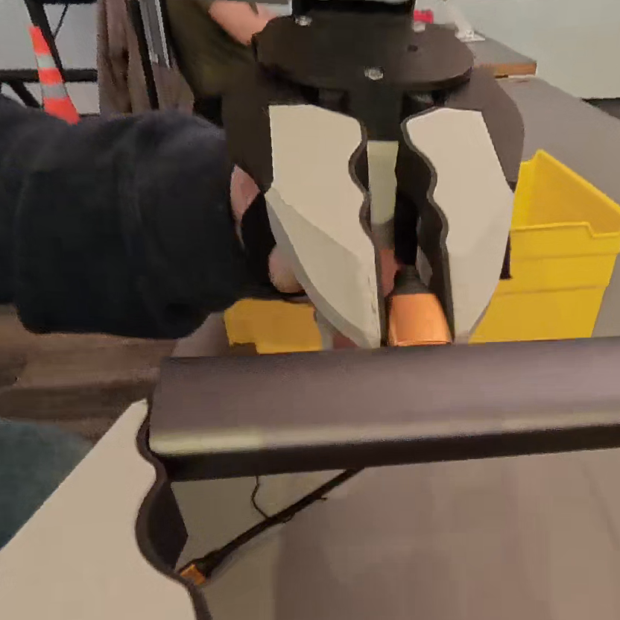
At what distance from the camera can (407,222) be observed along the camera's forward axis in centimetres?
21.1

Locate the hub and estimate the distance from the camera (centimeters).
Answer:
(418,394), 12.0 centimeters

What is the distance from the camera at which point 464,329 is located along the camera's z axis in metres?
0.15

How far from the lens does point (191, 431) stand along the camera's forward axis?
11.7cm

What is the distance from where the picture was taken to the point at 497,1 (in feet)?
15.88

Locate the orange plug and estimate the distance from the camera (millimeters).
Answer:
(413, 320), 144 millimeters

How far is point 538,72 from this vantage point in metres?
5.04

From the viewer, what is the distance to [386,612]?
259mm

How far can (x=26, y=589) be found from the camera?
81mm
